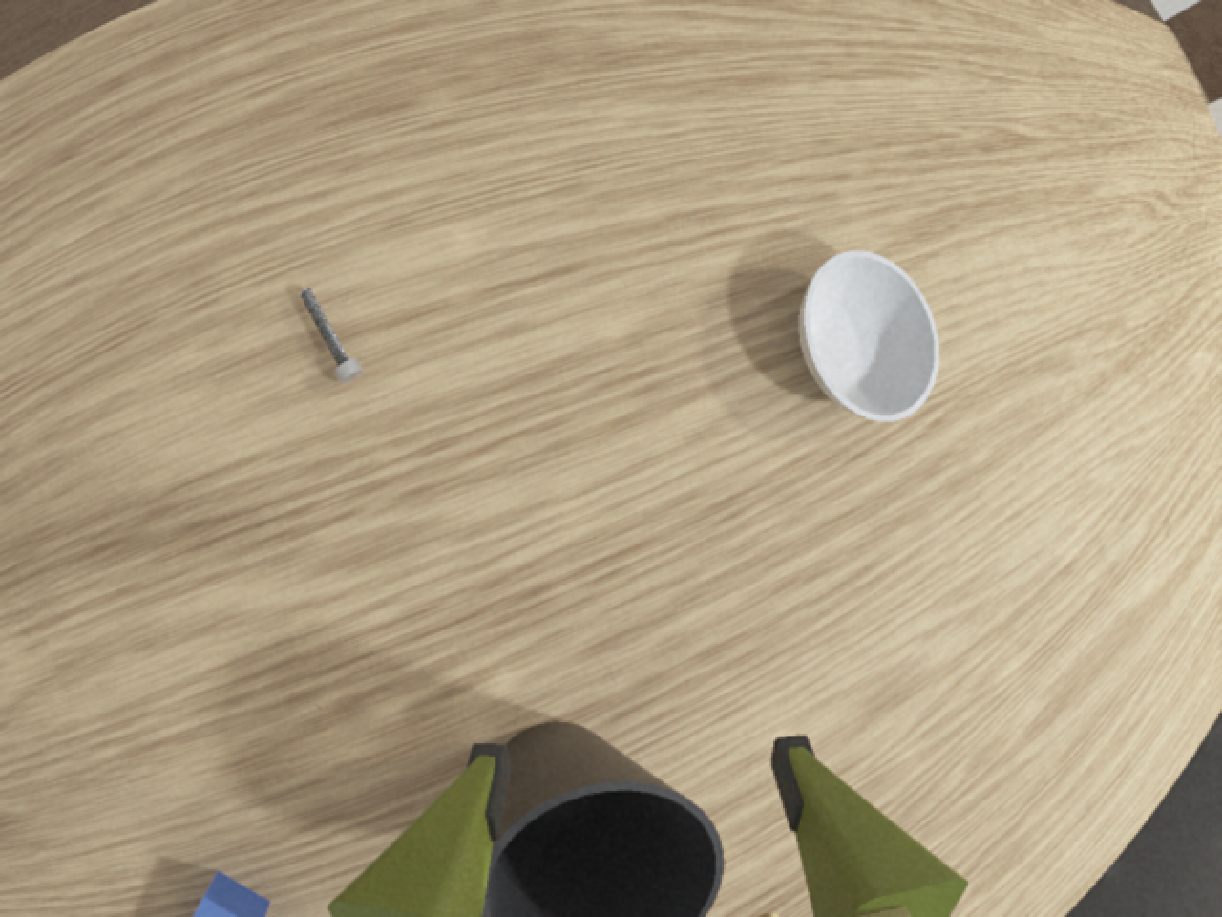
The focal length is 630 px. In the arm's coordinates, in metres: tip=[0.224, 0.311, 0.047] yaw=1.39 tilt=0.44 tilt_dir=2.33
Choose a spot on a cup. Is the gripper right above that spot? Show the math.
Cup: pixel (596, 835)
Going straight down, the gripper lands at: (555, 652)
Gap right in the picture: about 0.013 m
Gap up in the picture: about -0.085 m
Picture right, in the arm's axes = (cos(yaw), sin(yaw)) = (cos(1.39), sin(1.39)) = (0.180, 0.984)
Picture up, in the arm's axes = (-sin(yaw), cos(yaw)) = (-0.984, 0.180)
Move = gap right * picture right + gap up * picture up = 0.013 * (0.180, 0.984) + (-0.085) * (-0.984, 0.180) = (0.086, -0.003) m
Goal = tip + move = (0.224, 0.311) + (0.086, -0.003) = (0.310, 0.308) m
Distance to move = sqrt(0.086^2 + (-0.003)^2) = 0.086 m
Lined up (within 0.02 m)? 0.086 >= 0.02, so no
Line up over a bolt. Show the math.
Bolt: pixel (331, 341)
Going straight down, the gripper lands at: (555, 652)
Gap right in the picture: about -0.094 m
Gap up in the picture: about 0.131 m
Picture right, in the arm's axes = (cos(yaw), sin(yaw)) = (cos(1.39), sin(1.39)) = (0.180, 0.984)
Picture up, in the arm's axes = (-sin(yaw), cos(yaw)) = (-0.984, 0.180)
Move = gap right * picture right + gap up * picture up = -0.094 * (0.180, 0.984) + 0.131 * (-0.984, 0.180) = (-0.146, -0.069) m
Goal = tip + move = (0.224, 0.311) + (-0.146, -0.069) = (0.078, 0.242) m
Distance to move = sqrt((-0.146)^2 + (-0.069)^2) = 0.161 m
Lined up before moving (within 0.02 m)? 0.161 >= 0.02, so no
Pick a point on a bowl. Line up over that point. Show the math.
Bowl: pixel (869, 337)
Going straight down, the gripper lands at: (555, 652)
Gap right in the picture: about 0.169 m
Gap up in the picture: about 0.149 m
Picture right, in the arm's axes = (cos(yaw), sin(yaw)) = (cos(1.39), sin(1.39)) = (0.180, 0.984)
Picture up, in the arm's axes = (-sin(yaw), cos(yaw)) = (-0.984, 0.180)
Move = gap right * picture right + gap up * picture up = 0.169 * (0.180, 0.984) + 0.149 * (-0.984, 0.180) = (-0.116, 0.193) m
Goal = tip + move = (0.224, 0.311) + (-0.116, 0.193) = (0.108, 0.504) m
Distance to move = sqrt((-0.116)^2 + 0.193^2) = 0.225 m
Lined up before moving (within 0.02 m)? 0.225 >= 0.02, so no
